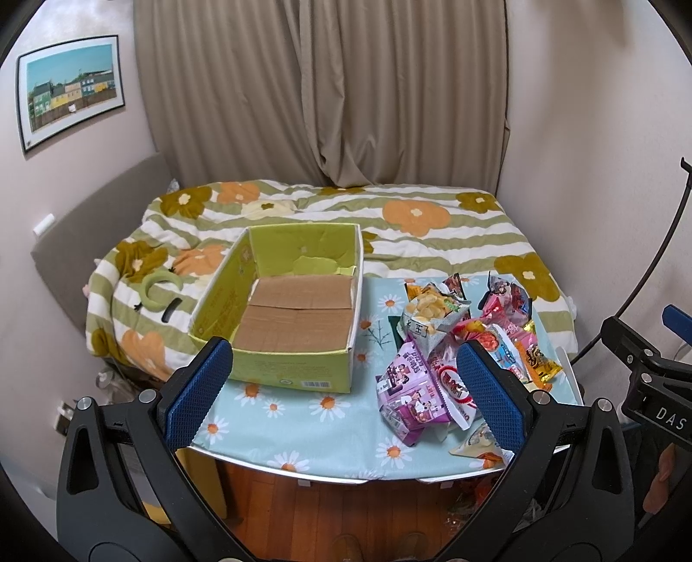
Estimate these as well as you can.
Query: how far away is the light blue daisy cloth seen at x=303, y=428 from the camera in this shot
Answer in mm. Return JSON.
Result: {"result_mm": 340}
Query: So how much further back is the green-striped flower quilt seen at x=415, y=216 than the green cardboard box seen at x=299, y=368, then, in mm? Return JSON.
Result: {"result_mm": 759}
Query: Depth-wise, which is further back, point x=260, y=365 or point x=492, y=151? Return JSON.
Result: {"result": "point x=492, y=151"}
